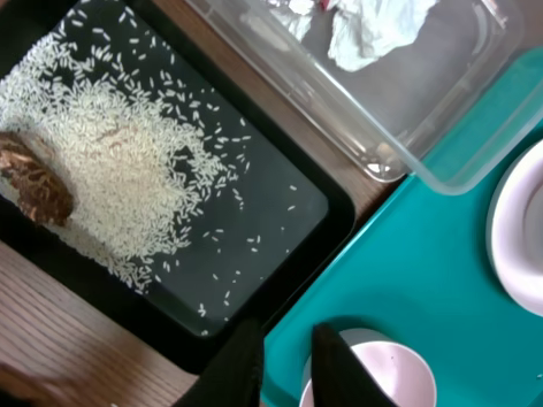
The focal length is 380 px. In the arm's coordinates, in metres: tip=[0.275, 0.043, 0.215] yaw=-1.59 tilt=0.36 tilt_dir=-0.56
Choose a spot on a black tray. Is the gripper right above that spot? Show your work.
Black tray: pixel (30, 15)
Going straight down, the gripper lands at: (236, 206)
Gap right in the picture ≈ -0.143 m
Gap up in the picture ≈ 0.137 m
Picture right, in the arm's axes = (cos(yaw), sin(yaw)) = (cos(-1.59), sin(-1.59)) = (-0.019, -1.000)
Picture up, in the arm's axes = (-sin(yaw), cos(yaw)) = (1.000, -0.019)
Move = gap right · picture right + gap up · picture up = -0.143 · (-0.019, -1.000) + 0.137 · (1.000, -0.019) = (0.140, 0.140) m
Target = tip + move = (0.275, 0.043) + (0.140, 0.140) = (0.415, 0.183) m
Distance to move = √(0.140² + 0.140²) = 0.198 m
Lined up (within 0.02 m)? 0.198 ≥ 0.02, so no
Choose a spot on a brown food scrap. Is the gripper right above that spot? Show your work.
Brown food scrap: pixel (46, 198)
Going straight down, the gripper lands at: (236, 206)
Gap right in the picture ≈ -0.134 m
Gap up in the picture ≈ 0.010 m
Picture right, in the arm's axes = (cos(yaw), sin(yaw)) = (cos(-1.59), sin(-1.59)) = (-0.019, -1.000)
Picture up, in the arm's axes = (-sin(yaw), cos(yaw)) = (1.000, -0.019)
Move = gap right · picture right + gap up · picture up = -0.134 · (-0.019, -1.000) + 0.010 · (1.000, -0.019) = (0.013, 0.134) m
Target = tip + move = (0.275, 0.043) + (0.013, 0.134) = (0.288, 0.177) m
Distance to move = √(0.013² + 0.134²) = 0.135 m
Lined up (within 0.02 m)? 0.135 ≥ 0.02, so no
